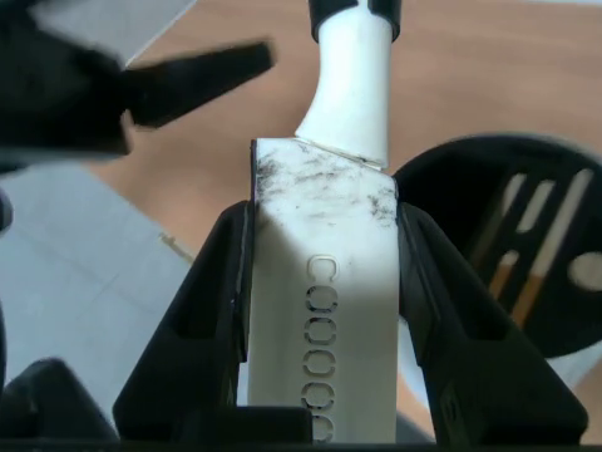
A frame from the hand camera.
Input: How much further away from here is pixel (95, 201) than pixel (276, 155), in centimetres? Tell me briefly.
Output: Approximately 91.1 centimeters.
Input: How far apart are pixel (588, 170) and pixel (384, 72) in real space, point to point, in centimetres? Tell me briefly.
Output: Approximately 16.7 centimeters.
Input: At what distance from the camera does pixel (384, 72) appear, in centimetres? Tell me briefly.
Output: Depth: 14.2 centimeters.
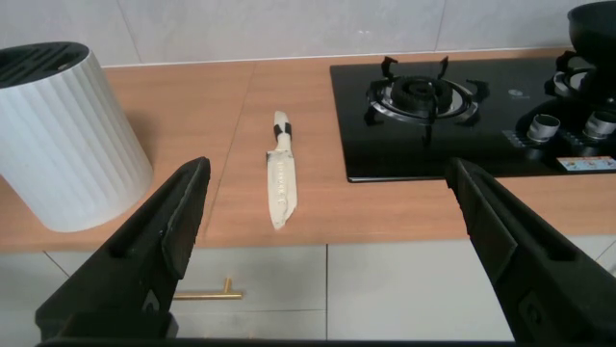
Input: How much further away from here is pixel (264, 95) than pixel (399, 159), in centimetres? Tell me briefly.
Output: Approximately 17.2 centimeters.
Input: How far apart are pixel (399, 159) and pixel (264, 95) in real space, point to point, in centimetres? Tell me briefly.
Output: Approximately 33.2 centimeters.
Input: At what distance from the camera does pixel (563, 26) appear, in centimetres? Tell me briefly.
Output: Depth: 82.7 centimeters.
